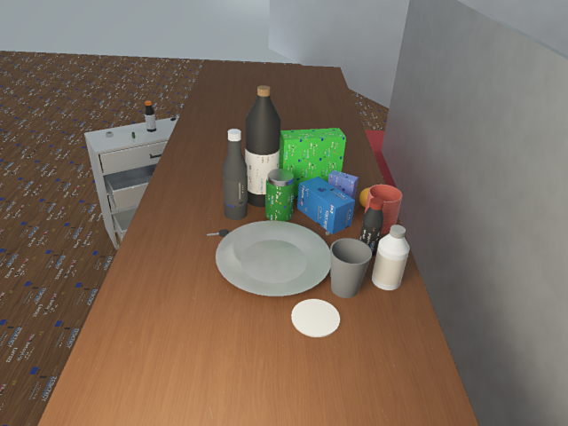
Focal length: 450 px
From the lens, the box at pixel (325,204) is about 1.093 m away.
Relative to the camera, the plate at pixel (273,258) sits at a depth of 1.018 m.
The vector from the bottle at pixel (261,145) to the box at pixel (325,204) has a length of 0.214 m.
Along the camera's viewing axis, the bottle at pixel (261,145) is 1.091 m out.
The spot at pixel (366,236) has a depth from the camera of 1.015 m.
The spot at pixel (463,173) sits 1.469 m from the camera.
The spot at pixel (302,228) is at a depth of 1.092 m.
